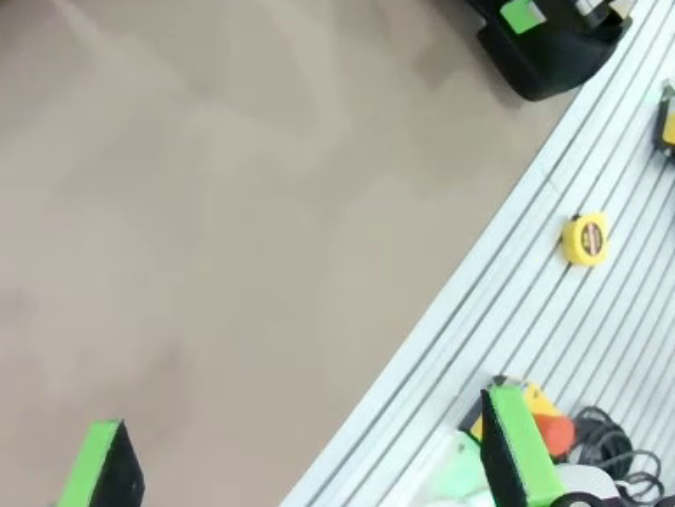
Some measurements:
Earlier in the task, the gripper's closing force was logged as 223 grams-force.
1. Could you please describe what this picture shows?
A camera on a gripper with green-and-black fingers looks down at a plain brownish surface beside a pale, grooved surface with a few items on it.
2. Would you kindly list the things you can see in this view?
I can see green-and-black gripper fingers, a yellow tape measure, a dark coiled cable, an orange rounded object, some yellow-and-black items, a black object with a green patch, and a grooved pale surface beside a brownish one.
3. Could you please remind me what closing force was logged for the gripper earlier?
The logged closing force was 223 grams-force.
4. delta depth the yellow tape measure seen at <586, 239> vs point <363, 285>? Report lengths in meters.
0.271 m
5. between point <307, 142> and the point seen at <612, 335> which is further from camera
the point seen at <612, 335>
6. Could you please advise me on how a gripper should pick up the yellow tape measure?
Please close the fingers gently around the sides of its case and lift it straight up.
